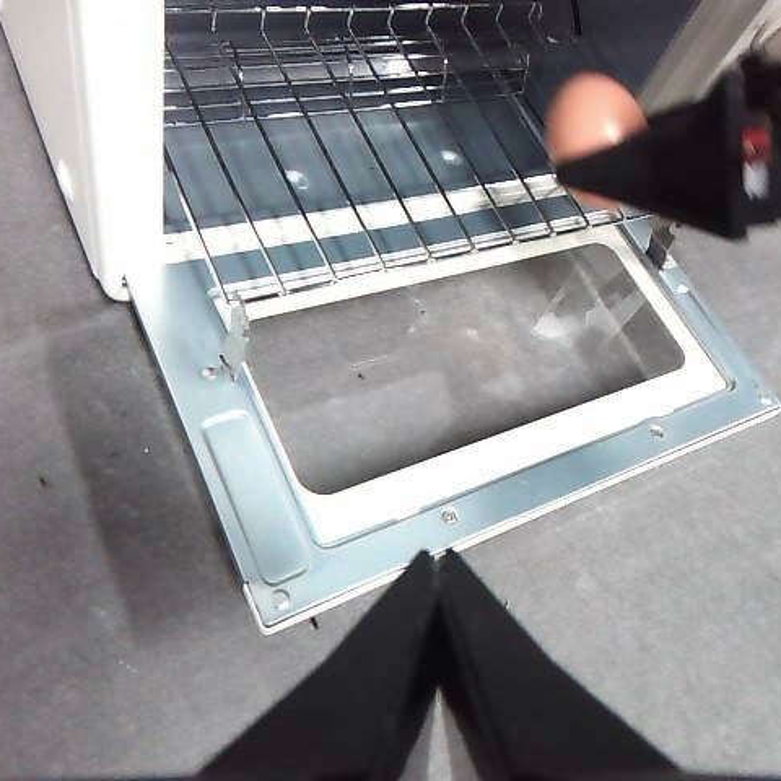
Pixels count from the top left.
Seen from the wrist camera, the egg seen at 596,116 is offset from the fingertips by 2.7 in to the right.
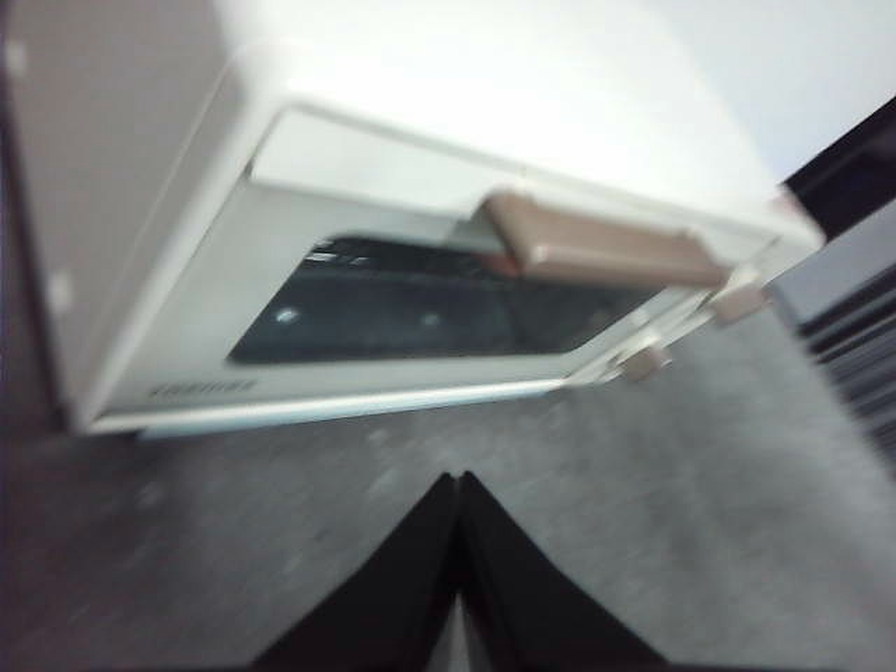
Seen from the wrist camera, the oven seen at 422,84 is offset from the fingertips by 0.4 in to the left.
